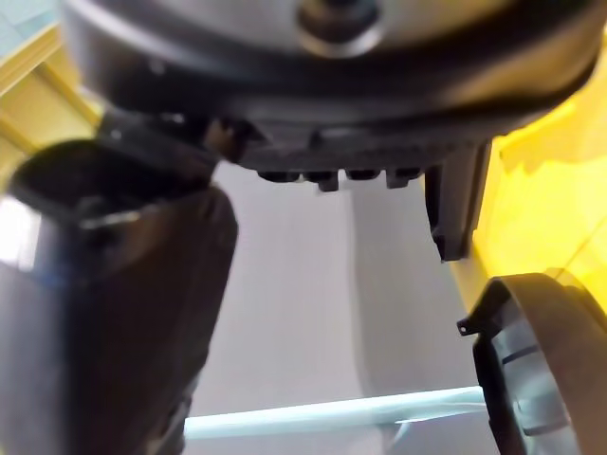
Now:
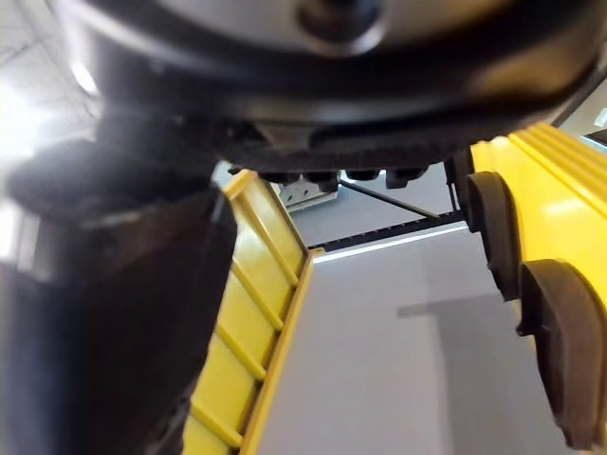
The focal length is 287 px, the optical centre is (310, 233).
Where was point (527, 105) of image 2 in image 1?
on the gripper
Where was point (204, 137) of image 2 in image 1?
on the gripper
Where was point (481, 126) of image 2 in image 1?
on the gripper
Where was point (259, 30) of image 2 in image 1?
moved
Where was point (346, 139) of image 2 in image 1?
on the gripper
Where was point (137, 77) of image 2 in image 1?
moved
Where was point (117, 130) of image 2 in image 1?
moved
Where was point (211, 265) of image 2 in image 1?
on the gripper
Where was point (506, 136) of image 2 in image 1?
on the gripper
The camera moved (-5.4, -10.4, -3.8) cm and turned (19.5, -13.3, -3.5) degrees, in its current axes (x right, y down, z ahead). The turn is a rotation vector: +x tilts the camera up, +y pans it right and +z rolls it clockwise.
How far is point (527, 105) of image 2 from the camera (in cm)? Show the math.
Match in image 1: it moves with the camera, so can't triangulate
Estimated depth ≈ 5.1 cm
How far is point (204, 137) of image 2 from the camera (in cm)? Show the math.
Match in image 1: it moves with the camera, so can't triangulate
Estimated depth ≈ 5.3 cm
